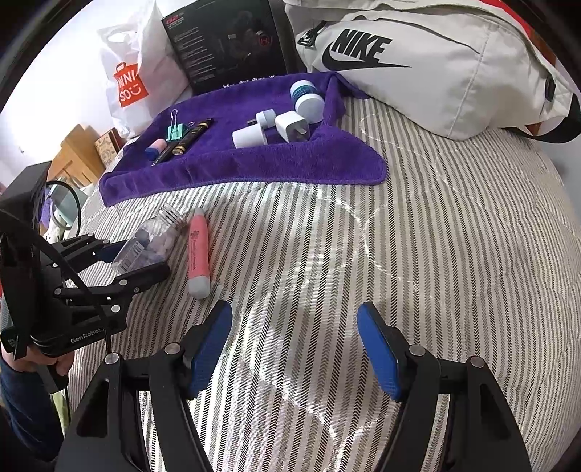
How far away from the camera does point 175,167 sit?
7.91 inches

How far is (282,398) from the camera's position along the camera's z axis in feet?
0.37

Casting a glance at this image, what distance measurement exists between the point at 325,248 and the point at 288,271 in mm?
31

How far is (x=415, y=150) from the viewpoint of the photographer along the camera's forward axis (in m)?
0.19

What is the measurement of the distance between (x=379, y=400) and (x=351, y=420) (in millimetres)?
20

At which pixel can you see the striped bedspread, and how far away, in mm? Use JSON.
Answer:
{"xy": [436, 236], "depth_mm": 144}

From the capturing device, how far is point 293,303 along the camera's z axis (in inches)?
5.65

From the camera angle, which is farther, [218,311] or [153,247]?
[153,247]

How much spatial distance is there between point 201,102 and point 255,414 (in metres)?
0.44

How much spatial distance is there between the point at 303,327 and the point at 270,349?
2.6 cm

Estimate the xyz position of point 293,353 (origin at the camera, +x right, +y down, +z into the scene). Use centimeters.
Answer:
(-0.1, 6.5, 12.7)

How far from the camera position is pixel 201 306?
0.15 m

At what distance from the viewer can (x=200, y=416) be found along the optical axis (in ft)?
0.37

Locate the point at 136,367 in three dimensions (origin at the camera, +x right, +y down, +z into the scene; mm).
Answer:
(-61, 47, 61)

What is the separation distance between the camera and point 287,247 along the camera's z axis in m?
0.17

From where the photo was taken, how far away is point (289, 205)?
0.602 feet

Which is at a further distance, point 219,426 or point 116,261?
point 116,261

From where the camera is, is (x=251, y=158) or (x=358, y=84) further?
(x=358, y=84)
